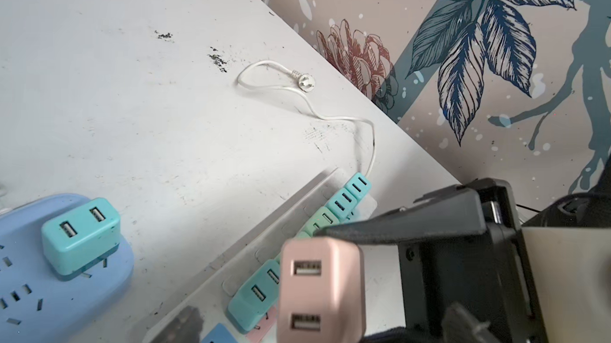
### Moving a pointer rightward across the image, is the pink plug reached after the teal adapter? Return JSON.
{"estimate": "yes"}

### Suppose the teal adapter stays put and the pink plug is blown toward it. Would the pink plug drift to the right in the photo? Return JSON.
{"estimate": "no"}

